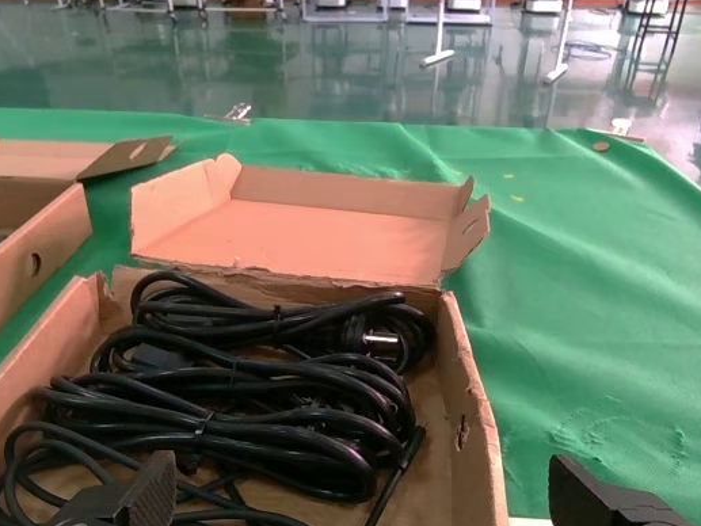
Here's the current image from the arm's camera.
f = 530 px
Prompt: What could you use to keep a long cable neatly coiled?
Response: A twist tie or a hook-and-loop strap

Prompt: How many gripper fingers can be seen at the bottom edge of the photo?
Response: Two gripper fingers can be seen.

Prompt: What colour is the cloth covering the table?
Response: Green

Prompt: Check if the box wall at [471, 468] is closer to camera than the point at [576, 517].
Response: No

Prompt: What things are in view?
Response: There are bundled black cables, open cardboard boxes, a cloth-covered surface, gripper fingers, and a shiny floor with furniture legs in the background.

